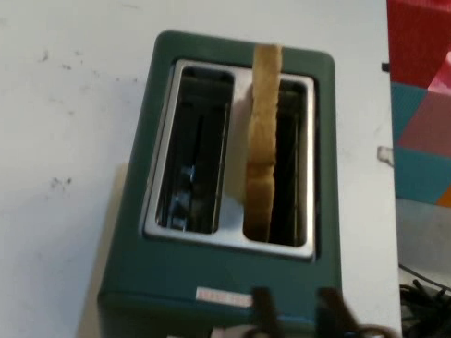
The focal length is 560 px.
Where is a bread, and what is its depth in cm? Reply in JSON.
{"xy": [268, 54], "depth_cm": 31.2}
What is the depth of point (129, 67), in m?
0.580
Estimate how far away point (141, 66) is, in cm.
58.2
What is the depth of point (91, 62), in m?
0.578
